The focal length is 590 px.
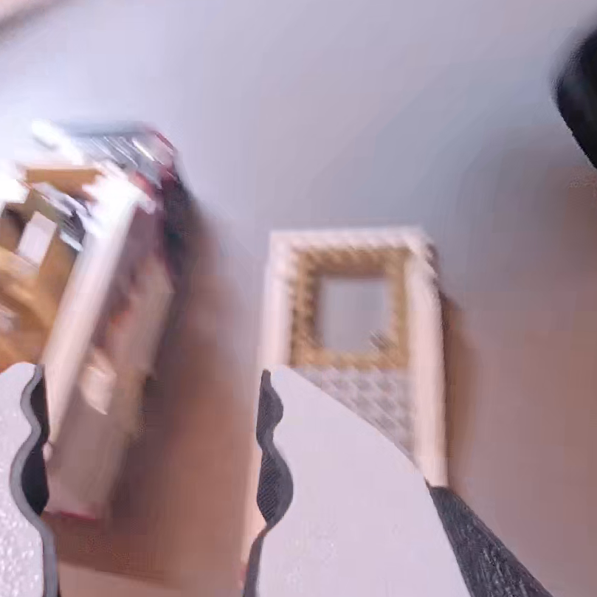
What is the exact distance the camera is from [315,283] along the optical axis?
0.911 ft

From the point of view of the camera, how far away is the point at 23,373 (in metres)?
0.109

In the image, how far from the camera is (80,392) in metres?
0.181

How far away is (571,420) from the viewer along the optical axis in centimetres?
23.6

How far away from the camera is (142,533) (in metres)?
0.205

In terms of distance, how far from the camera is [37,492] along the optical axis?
3.62 inches

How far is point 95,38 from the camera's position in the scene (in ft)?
1.336

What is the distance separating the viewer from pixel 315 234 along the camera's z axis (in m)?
0.295

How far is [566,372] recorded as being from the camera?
249mm
